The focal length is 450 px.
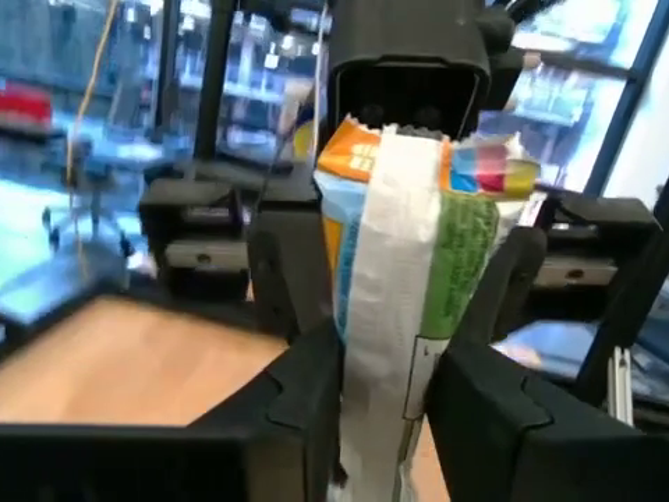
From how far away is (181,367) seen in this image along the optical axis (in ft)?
1.828

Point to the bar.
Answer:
[395, 237]

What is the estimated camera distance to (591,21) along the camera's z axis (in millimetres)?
3057

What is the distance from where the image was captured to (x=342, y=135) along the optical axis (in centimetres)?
9.1

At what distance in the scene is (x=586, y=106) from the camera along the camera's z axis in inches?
127.97

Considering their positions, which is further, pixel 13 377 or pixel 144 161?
pixel 144 161

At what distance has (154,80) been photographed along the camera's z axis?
3.116 metres

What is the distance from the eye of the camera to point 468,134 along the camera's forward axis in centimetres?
15.9

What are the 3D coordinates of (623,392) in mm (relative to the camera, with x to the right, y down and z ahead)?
(383, 188, 602)

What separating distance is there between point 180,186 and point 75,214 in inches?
134.81

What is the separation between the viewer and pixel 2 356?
489mm

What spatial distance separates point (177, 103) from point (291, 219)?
3282mm

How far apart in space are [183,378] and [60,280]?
235.7cm

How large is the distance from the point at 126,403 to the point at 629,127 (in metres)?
3.453

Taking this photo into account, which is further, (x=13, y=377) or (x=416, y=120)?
(x=13, y=377)

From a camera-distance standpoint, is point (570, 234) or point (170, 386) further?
point (170, 386)

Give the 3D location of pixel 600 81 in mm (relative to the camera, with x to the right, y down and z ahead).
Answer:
(1837, -1172, 3163)

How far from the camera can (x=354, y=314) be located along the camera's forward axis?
8.5 cm
